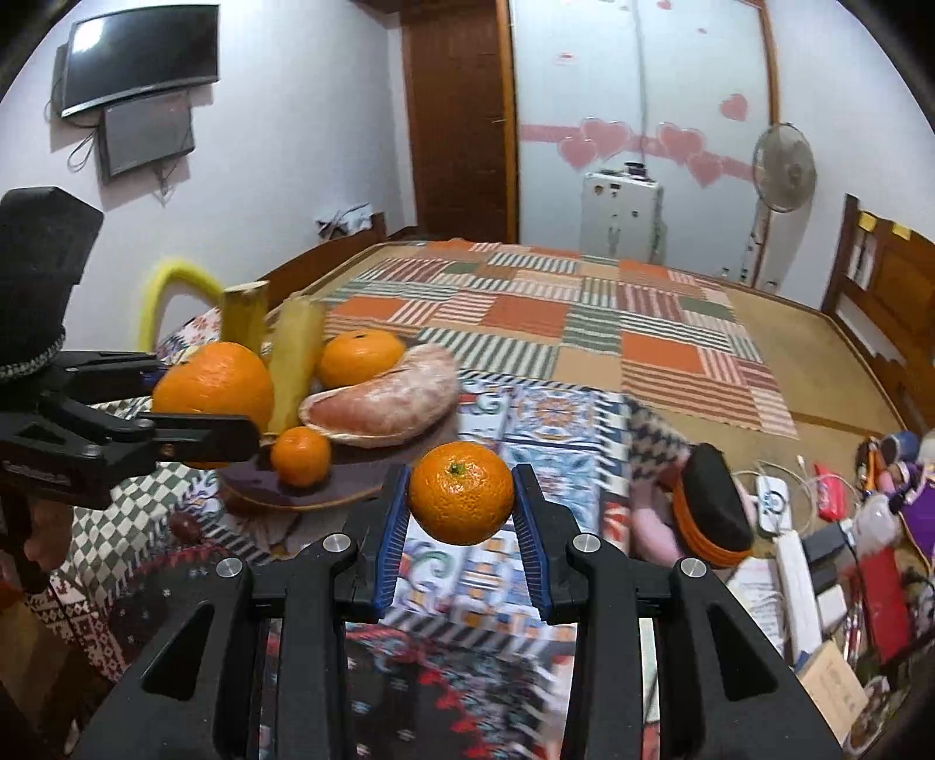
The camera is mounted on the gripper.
If this photo were rotated 90 degrees clockwise, would the small dark red fruit at x=186, y=528 be below or above the small mandarin at x=461, y=492?
Options: below | above
Answer: above
From the camera's own point of view, is the dark fruit plate at x=327, y=494 toward its right or left?
Options: right | left
Answer: left
If the left and right halves of the photo were swapped, would the small dark red fruit at x=186, y=528 end up in the left half?
Options: no | yes
Answer: no
